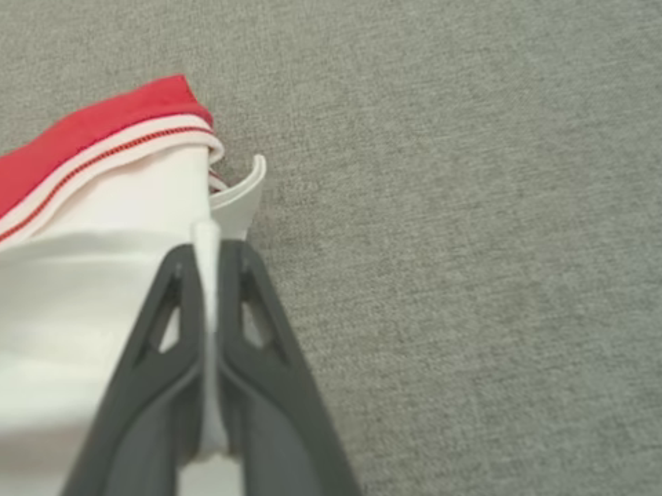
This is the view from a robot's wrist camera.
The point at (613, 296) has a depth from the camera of 16.5 cm.
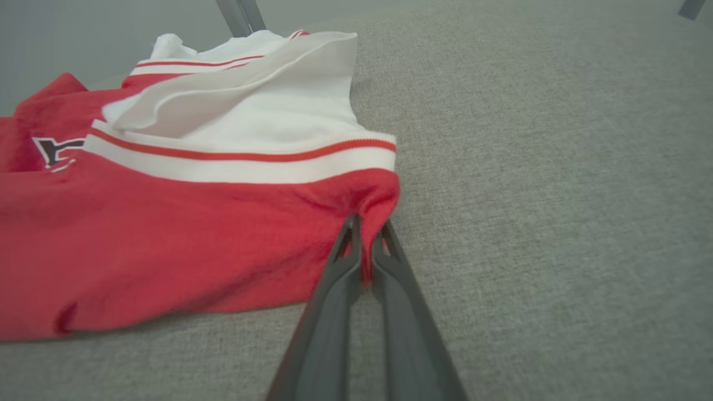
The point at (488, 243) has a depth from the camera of 10.5 cm.
